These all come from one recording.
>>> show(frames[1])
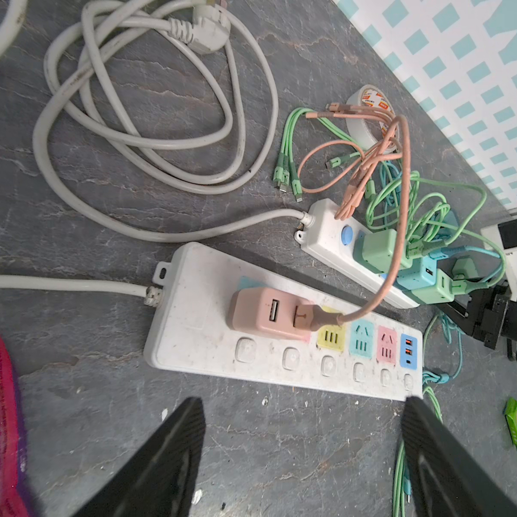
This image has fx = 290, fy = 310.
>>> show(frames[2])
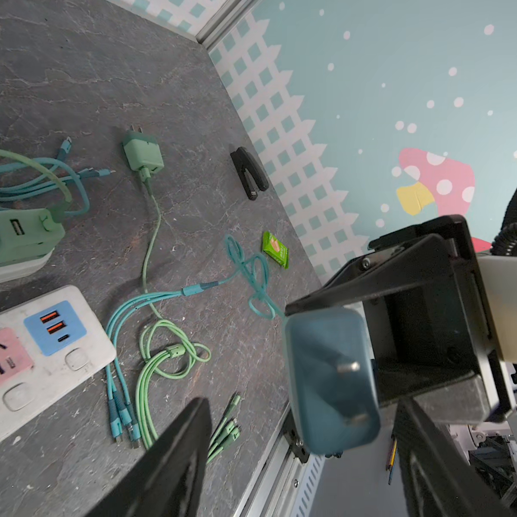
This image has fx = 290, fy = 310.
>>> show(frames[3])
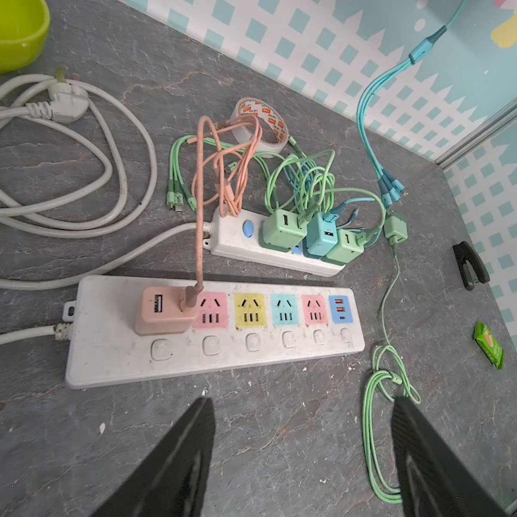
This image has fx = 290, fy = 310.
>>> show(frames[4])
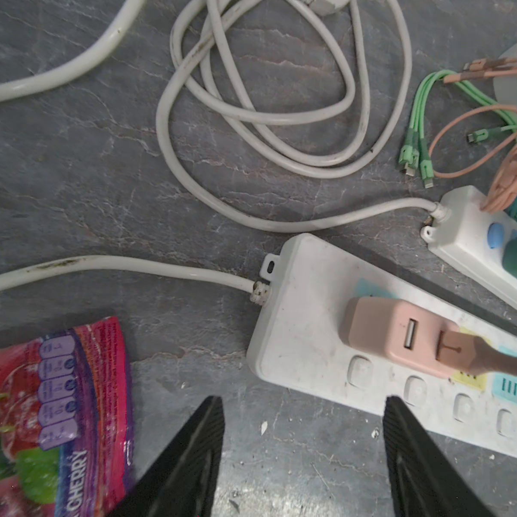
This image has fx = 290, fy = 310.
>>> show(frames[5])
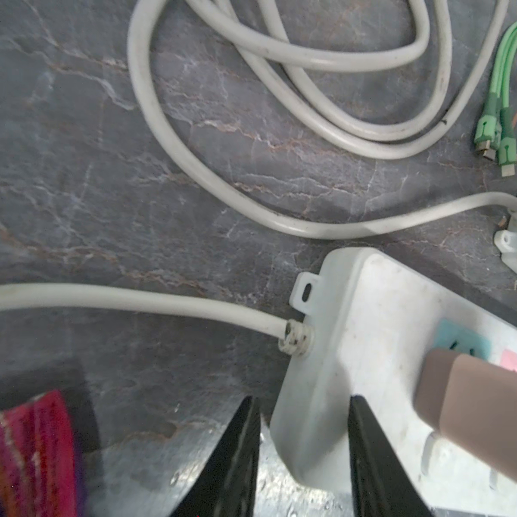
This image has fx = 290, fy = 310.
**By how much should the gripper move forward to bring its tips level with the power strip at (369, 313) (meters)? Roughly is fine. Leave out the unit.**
0.02

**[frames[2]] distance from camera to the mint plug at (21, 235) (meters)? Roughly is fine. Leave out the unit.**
0.21

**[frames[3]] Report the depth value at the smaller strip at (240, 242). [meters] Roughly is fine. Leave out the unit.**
0.32

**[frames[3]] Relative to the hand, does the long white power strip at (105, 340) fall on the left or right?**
left

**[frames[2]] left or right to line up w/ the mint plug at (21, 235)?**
left

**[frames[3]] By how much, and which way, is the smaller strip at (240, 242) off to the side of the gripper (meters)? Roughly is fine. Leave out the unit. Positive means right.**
-0.07

